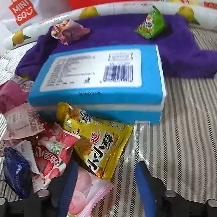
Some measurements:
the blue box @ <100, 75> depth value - 15 centimeters
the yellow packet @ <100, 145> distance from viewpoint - 14 centimeters
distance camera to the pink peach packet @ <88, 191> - 12 centimeters
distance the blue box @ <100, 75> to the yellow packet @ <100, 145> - 7 centimeters
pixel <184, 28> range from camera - 25 centimeters
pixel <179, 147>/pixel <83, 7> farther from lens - pixel <83, 7>
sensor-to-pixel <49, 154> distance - 14 centimeters
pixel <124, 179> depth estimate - 14 centimeters
